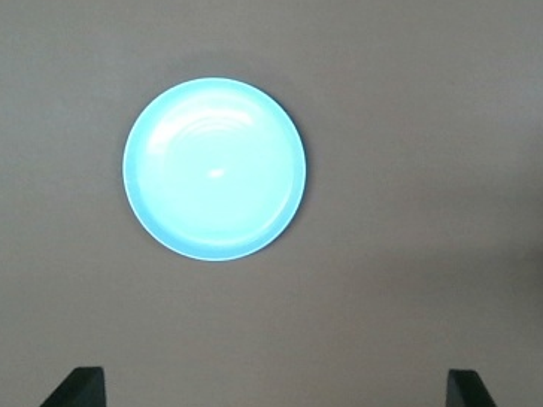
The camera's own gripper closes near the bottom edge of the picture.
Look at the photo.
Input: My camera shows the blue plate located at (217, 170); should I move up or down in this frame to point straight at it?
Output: up
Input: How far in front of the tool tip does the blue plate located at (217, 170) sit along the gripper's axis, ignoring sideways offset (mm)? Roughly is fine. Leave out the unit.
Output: 439
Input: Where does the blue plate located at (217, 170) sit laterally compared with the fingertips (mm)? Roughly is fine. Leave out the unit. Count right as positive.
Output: -89
